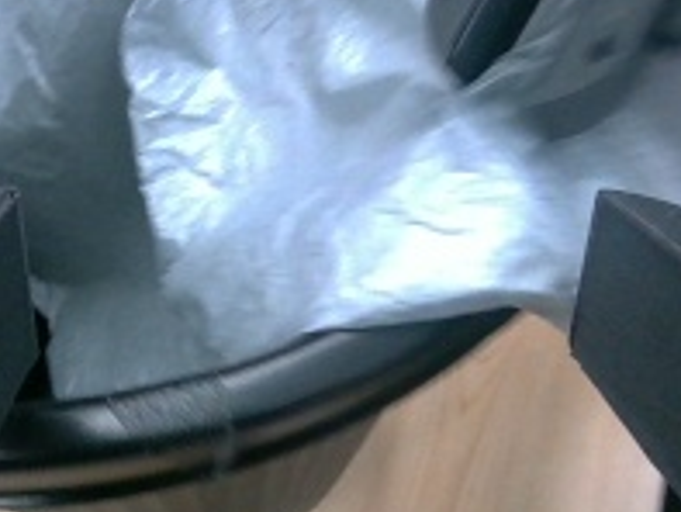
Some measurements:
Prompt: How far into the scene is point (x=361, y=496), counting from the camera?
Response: Looks like 36.1 cm.

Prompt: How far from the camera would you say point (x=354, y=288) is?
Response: Depth: 11.0 cm.

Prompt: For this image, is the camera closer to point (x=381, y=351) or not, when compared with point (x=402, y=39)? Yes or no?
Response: Yes

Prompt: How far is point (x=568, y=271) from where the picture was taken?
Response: Approximately 11.5 cm.

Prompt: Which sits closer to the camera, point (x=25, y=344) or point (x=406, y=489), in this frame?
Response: Pretty sure it's point (x=25, y=344).

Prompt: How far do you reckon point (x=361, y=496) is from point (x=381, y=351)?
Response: The distance is about 27.4 cm.

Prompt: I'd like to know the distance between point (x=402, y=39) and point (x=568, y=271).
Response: Best guess: 5.6 cm.

